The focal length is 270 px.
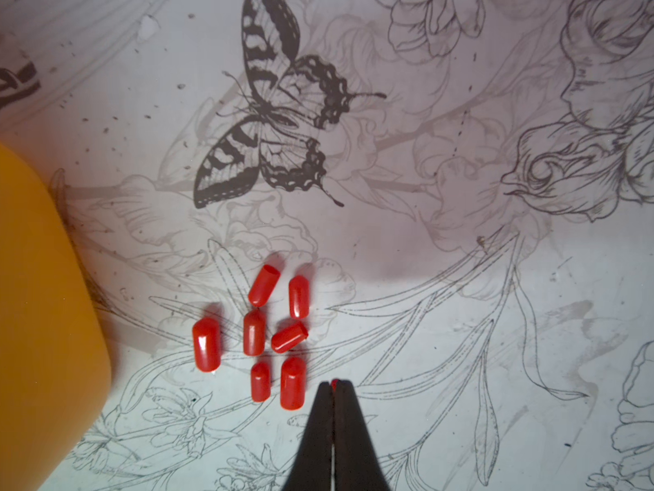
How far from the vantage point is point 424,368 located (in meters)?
0.140

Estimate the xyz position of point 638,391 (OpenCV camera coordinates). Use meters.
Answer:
(0.161, 0.070, 0.139)

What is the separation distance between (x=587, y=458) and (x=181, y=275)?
0.769ft

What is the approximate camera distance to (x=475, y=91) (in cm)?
11.1

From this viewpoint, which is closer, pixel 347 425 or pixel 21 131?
pixel 347 425

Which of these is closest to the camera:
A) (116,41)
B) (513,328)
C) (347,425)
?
(347,425)

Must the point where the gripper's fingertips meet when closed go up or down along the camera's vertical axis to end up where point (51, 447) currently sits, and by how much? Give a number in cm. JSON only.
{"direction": "down", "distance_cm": 2.0}

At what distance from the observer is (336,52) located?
0.362ft

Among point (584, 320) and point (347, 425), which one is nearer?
point (347, 425)

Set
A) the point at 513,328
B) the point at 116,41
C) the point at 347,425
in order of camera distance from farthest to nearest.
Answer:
the point at 513,328
the point at 116,41
the point at 347,425

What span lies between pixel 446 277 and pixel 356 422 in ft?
0.260

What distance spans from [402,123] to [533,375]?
0.442 feet

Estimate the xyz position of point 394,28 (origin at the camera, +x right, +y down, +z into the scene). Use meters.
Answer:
(0.027, -0.080, 0.107)

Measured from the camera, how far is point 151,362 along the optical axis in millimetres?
146

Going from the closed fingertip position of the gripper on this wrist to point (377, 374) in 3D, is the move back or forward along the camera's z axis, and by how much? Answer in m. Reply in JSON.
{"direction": "forward", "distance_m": 0.046}

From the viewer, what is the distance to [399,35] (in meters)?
0.108

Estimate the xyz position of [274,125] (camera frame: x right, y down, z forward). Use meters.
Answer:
(-0.022, -0.048, 0.117)

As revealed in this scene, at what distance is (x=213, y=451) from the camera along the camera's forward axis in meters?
0.158

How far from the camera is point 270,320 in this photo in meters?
0.137

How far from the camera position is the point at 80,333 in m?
0.123

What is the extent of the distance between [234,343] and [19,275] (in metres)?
0.083

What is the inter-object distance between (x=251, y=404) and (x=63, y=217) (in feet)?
0.405

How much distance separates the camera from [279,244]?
0.129 m

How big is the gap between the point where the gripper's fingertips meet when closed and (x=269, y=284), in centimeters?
5.3

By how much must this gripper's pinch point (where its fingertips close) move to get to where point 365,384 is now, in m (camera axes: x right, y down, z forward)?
(0.017, 0.018, 0.048)

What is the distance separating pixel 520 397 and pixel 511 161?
4.44 inches
